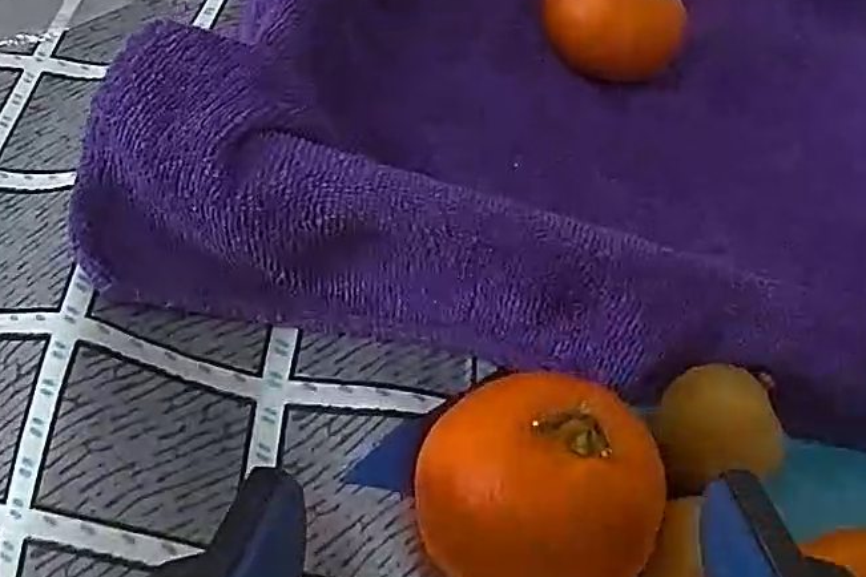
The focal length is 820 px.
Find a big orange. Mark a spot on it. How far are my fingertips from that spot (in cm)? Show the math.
Where the fingertips would meet: at (502, 490), depth ≈ 13.1 cm
Big orange: at (540, 493), depth ≈ 12.0 cm
Ahead = object depth − fingertip depth = 12.0 − 13.1 = -1.1 cm
Right of the fingertips ≈ 0.6 cm
Down from the fingertips ≈ -0.2 cm
Distance = √(ahead² + right² + down²) = √((-1.1)² + 0.6² + (-0.2)²) = 1.3 cm
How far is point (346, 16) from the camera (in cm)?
18.5
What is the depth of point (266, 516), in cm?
10.0
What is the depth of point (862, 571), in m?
0.132
